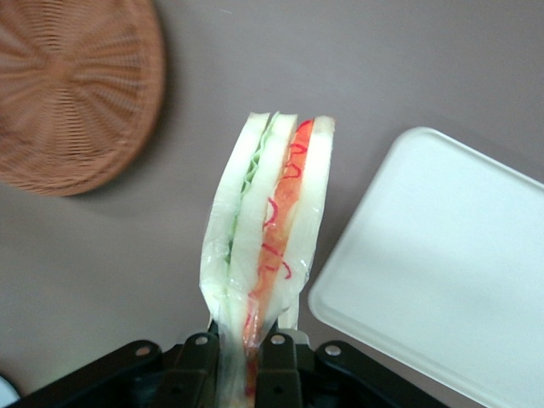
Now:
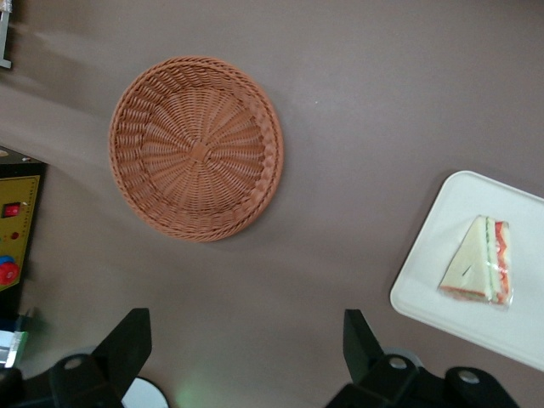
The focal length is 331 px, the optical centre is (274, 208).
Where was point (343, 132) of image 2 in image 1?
[262, 59]
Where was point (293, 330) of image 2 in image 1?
[183, 328]
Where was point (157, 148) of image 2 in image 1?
[6, 60]
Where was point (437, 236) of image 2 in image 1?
[380, 221]
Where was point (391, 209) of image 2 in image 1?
hidden
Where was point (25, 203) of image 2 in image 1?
out of view
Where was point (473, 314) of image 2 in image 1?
[419, 332]
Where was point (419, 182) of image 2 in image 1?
[362, 141]
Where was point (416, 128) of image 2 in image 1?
[365, 61]
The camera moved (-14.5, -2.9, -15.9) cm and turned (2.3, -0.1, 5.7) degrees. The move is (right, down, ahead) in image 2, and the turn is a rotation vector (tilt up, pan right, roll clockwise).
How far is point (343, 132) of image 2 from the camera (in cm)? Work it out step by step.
In image 1: (262, 59)
Lens distortion: small
Corrected for the turn = (262, 59) rotated by (-2.3, 0.1, -5.7) degrees = (249, 77)
Disparity in x = 249 - 343 = -94 px
Pixels from centre = 249 - 274 = -25 px
Depth = (focal length · move right - pixels from centre · move ahead) / disparity = (331 · (-14.5) - (-25) · (-15.9)) / (-94) = (-4799.5 - 397.5) / (-94) = -5197 / (-94) = 55.3 cm
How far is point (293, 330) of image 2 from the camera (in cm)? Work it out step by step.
In image 1: (183, 328)
Lens distortion: small
Corrected for the turn = (183, 328) rotated by (-2.3, 0.1, -5.7) degrees = (195, 352)
Disparity in x = 195 - 293 = -98 px
Pixels from centre = 195 - 274 = -79 px
Depth = (focal length · move right - pixels from centre · move ahead) / disparity = (331 · (-14.5) - (-79) · (-15.9)) / (-98) = (-4799.5 - 1256.1) / (-98) = -6055.6 / (-98) = 61.8 cm
